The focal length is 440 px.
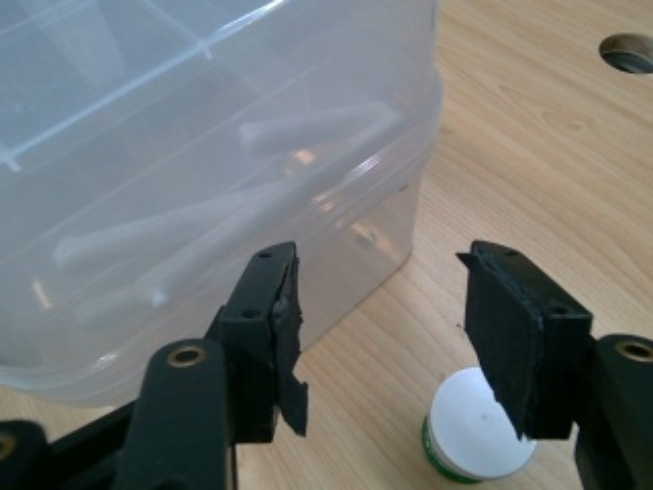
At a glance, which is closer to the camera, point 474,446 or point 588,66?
point 474,446

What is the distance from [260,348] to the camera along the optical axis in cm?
7.1

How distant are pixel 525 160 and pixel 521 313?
24.7 cm

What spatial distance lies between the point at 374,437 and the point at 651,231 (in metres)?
0.202

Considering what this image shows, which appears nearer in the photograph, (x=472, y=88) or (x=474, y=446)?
(x=474, y=446)

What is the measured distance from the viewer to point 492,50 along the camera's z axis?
0.350 meters

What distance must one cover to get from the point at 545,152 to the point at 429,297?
136 mm

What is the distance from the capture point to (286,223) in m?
0.153

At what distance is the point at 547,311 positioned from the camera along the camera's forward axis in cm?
7.1

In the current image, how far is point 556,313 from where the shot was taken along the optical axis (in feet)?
0.235

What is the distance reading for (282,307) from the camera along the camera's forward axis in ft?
0.260

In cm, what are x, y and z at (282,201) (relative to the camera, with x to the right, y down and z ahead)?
(-1.4, -1.4, 14.7)

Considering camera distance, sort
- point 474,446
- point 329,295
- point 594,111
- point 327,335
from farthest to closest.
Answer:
point 594,111 → point 327,335 → point 329,295 → point 474,446

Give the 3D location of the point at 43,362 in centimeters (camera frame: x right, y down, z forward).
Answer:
(-7.8, 3.3, 12.5)

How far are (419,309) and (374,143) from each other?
11.7 centimetres

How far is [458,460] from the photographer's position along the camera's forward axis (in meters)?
0.156

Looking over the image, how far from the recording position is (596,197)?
10.62 inches

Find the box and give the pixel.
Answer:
(149,154)
